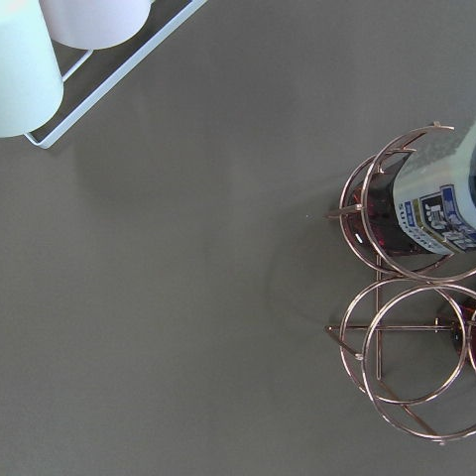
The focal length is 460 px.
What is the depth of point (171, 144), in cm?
37.1
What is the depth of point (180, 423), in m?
0.370
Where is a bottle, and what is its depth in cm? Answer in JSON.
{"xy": [475, 190], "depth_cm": 18.9}
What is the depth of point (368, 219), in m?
0.285
